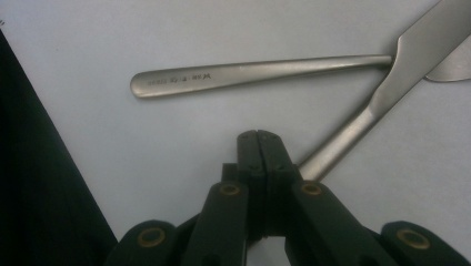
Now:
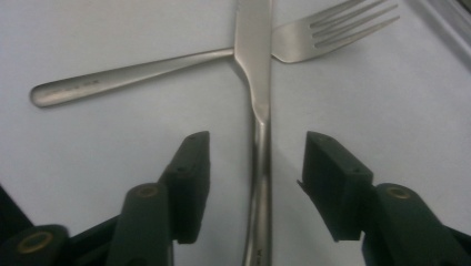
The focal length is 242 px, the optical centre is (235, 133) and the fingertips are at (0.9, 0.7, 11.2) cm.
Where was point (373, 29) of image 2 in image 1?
out of view
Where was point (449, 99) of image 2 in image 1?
out of view
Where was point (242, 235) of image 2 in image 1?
out of view
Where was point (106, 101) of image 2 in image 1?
[213, 99]
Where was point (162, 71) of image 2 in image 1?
[283, 73]
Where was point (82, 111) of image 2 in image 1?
[184, 108]
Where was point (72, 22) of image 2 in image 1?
[187, 7]
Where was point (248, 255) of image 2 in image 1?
out of view
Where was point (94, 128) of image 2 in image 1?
[195, 129]
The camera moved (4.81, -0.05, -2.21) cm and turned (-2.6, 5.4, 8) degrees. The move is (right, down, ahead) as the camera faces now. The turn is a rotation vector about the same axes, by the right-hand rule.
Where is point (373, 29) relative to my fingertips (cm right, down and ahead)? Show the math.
In image 1: out of view, so can't triangulate
Depth by eye ~ 13.7 cm
Right of the camera = (x - centre x) * depth / focal length = (373 - 235) * 13.7 / 242 = 7.8 cm
Down from the camera = (y - centre y) * depth / focal length = (29 - 133) * 13.7 / 242 = -5.9 cm
Offset = (right, down, depth) - fingertips = (7.8, -5.9, 13.7) - (0.9, 0.7, 11.2) = (6.9, -6.6, 2.5) cm
Between the fingers? no
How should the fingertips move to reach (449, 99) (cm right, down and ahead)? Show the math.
In image 1: out of view, so can't triangulate
Depth by eye ~ 14.0 cm
Right of the camera = (x - centre x) * depth / focal length = (449 - 235) * 14.0 / 242 = 12.4 cm
Down from the camera = (y - centre y) * depth / focal length = (99 - 133) * 14.0 / 242 = -2.0 cm
Offset = (right, down, depth) - fingertips = (12.4, -2.0, 14.0) - (0.9, 0.7, 11.2) = (11.5, -2.7, 2.8) cm
Between the fingers? no
